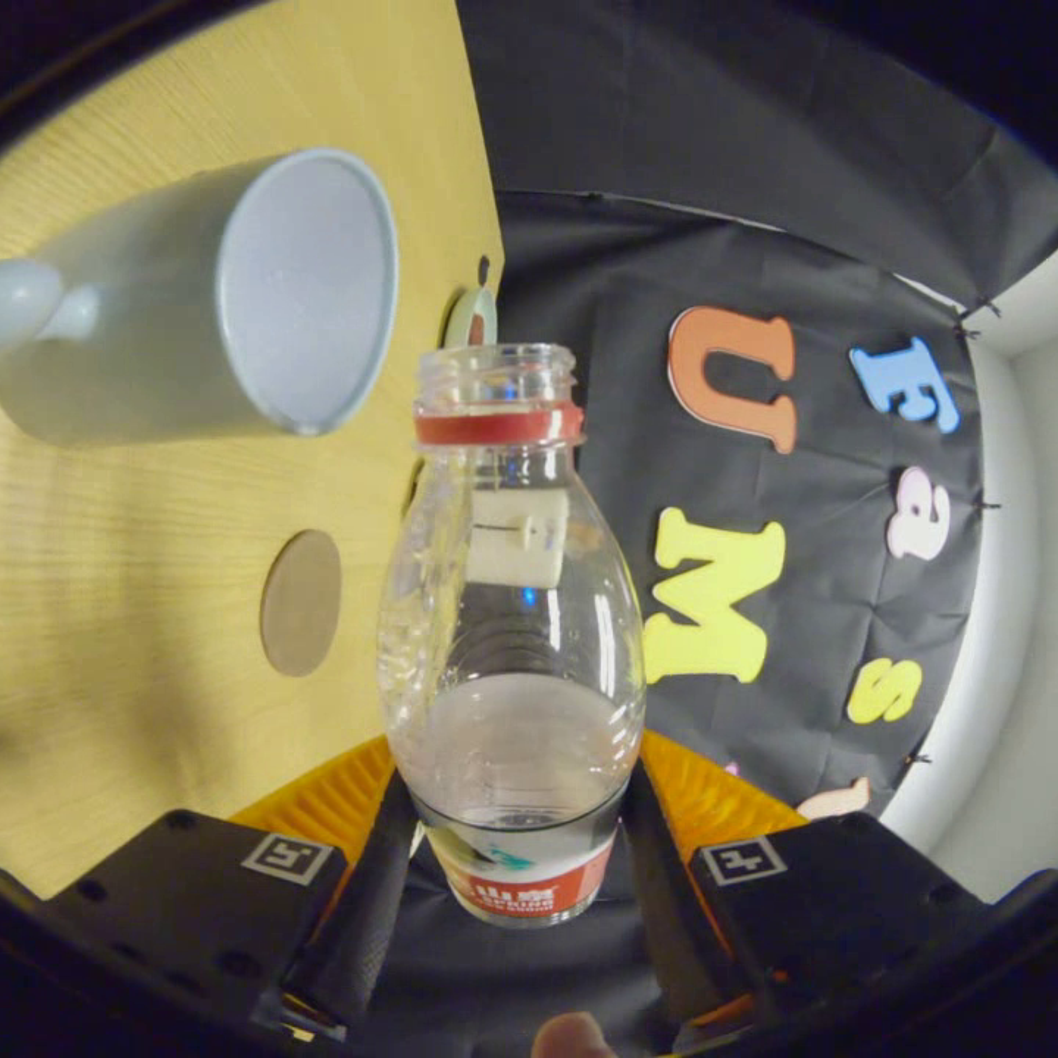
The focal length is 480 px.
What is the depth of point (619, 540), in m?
0.818
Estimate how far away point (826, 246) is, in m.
0.769
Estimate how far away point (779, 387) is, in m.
0.844
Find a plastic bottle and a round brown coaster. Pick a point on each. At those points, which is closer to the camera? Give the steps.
Plastic bottle: pixel (513, 647), depth ≈ 8.9 cm
Round brown coaster: pixel (301, 603), depth ≈ 32.0 cm
Depths: 8.9 < 32.0
Closer to the camera: plastic bottle
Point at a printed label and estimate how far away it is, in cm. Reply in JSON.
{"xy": [528, 894], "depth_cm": 10.3}
